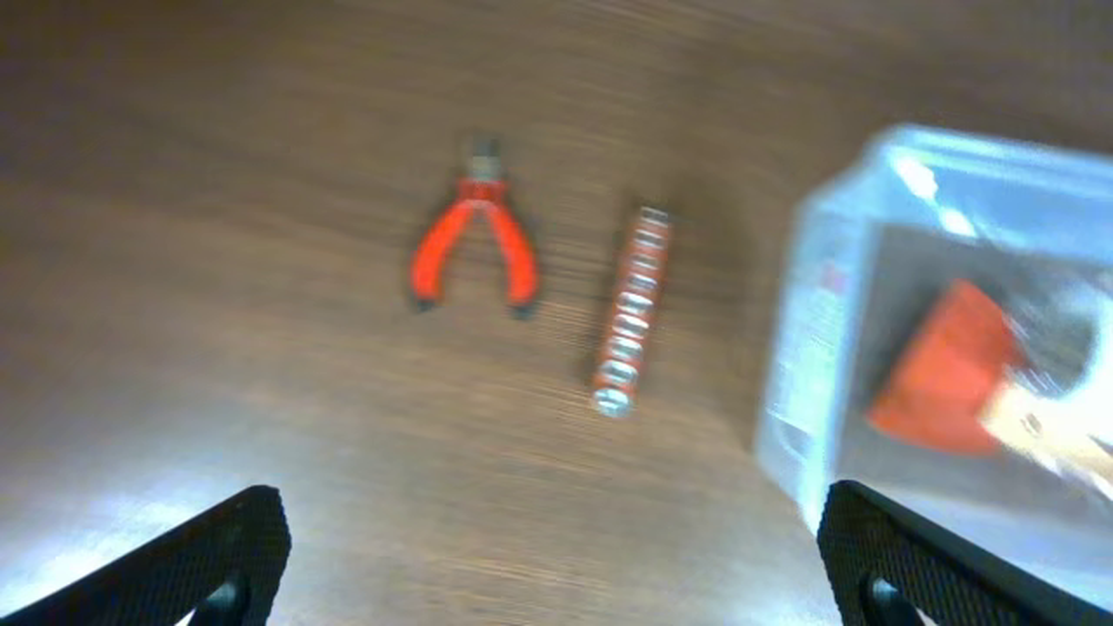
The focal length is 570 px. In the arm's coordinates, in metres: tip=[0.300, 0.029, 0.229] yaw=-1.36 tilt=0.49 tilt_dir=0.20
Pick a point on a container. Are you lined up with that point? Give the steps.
Container: pixel (979, 209)
Where the gripper would land: (556, 387)
Error right in the picture ~ 0.223 m
Error up in the picture ~ 0.099 m
Picture right, in the arm's axes = (cos(yaw), sin(yaw)) = (cos(-1.36), sin(-1.36)) = (0.209, -0.978)
Picture up, in the arm's axes = (-sin(yaw), cos(yaw)) = (0.978, 0.209)
Move = error right * picture right + error up * picture up = 0.223 * (0.209, -0.978) + 0.099 * (0.978, 0.209) = (0.143, -0.197) m
New position = tip + move = (0.300, 0.029) + (0.143, -0.197) = (0.443, -0.168) m
Length of the move = sqrt(0.143**2 + (-0.197)**2) = 0.243 m
Lined up (within 0.02 m)? 0.243 >= 0.02, so no
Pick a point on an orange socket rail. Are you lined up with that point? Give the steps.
Orange socket rail: pixel (644, 258)
Where the gripper would land: (556, 387)
Error right in the picture ~ 0.051 m
Error up in the picture ~ 0.075 m
Picture right, in the arm's axes = (cos(yaw), sin(yaw)) = (cos(-1.36), sin(-1.36)) = (0.209, -0.978)
Picture up, in the arm's axes = (-sin(yaw), cos(yaw)) = (0.978, 0.209)
Move = error right * picture right + error up * picture up = 0.051 * (0.209, -0.978) + 0.075 * (0.978, 0.209) = (0.084, -0.034) m
New position = tip + move = (0.300, 0.029) + (0.084, -0.034) = (0.384, -0.005) m
Length of the move = sqrt(0.084**2 + (-0.034)**2) = 0.091 m
Lined up (within 0.02 m)? 0.091 >= 0.02, so no
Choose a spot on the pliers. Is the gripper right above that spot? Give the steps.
Pliers: pixel (480, 188)
Where the gripper would land: (556, 387)
Error right in the picture ~ -0.045 m
Error up in the picture ~ 0.116 m
Picture right, in the arm's axes = (cos(yaw), sin(yaw)) = (cos(-1.36), sin(-1.36)) = (0.209, -0.978)
Picture up, in the arm's axes = (-sin(yaw), cos(yaw)) = (0.978, 0.209)
Move = error right * picture right + error up * picture up = -0.045 * (0.209, -0.978) + 0.116 * (0.978, 0.209) = (0.104, 0.068) m
New position = tip + move = (0.300, 0.029) + (0.104, 0.068) = (0.404, 0.097) m
Length of the move = sqrt(0.104**2 + 0.068**2) = 0.124 m
Lined up (within 0.02 m)? 0.124 >= 0.02, so no
